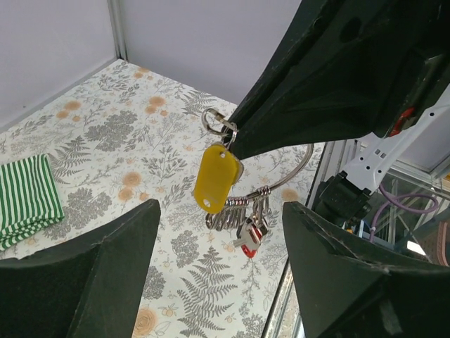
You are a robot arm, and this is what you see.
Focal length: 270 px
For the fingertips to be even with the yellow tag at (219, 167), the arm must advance 0.7 in.
